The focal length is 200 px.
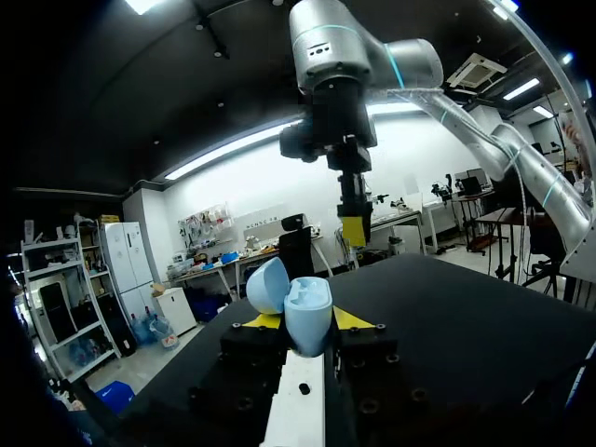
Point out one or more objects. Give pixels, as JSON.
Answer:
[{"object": "case", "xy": [308, 303]}]

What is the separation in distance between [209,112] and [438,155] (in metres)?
4.094

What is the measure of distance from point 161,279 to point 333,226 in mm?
3162

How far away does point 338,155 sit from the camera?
0.572 feet

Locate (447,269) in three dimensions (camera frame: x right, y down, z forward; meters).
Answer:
(0.330, 0.086, 0.390)

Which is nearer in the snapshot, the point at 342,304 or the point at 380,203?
the point at 342,304

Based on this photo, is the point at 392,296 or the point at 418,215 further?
the point at 418,215

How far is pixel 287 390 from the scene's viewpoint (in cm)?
18.5

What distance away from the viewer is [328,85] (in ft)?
0.550

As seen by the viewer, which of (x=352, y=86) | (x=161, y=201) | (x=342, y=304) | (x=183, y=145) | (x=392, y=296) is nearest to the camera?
(x=352, y=86)

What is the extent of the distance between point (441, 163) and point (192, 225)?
15.682 feet

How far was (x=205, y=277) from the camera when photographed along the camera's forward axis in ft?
9.719

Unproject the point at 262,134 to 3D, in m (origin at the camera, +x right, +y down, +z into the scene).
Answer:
(-0.737, -1.486, 2.594)

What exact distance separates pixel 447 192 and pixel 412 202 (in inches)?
24.33

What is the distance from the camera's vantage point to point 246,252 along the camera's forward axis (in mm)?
3001

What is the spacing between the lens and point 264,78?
7.280 ft

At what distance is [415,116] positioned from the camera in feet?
9.557

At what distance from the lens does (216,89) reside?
208.0cm
